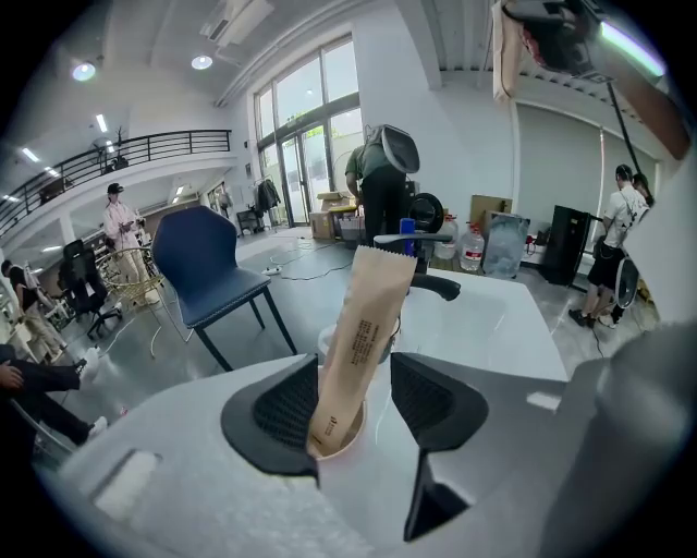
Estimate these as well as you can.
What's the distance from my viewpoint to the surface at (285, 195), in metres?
4.061

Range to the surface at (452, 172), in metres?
1.998

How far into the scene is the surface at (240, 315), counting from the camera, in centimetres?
111.2

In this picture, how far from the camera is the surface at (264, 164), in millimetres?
4002

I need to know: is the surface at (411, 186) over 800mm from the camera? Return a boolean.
true

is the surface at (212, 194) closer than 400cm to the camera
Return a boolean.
false

